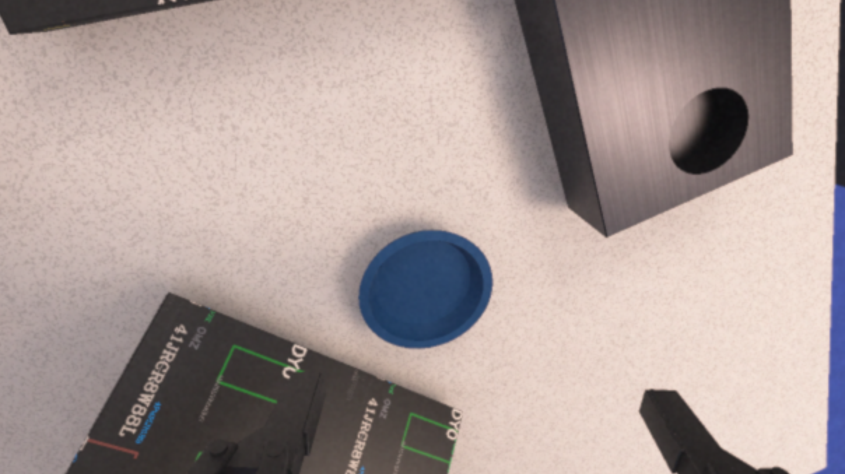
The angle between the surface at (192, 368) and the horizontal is 42°.
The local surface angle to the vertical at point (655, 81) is 90°.
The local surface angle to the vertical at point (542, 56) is 0°.
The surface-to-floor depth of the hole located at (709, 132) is 15 millimetres.
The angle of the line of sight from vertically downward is 28°.
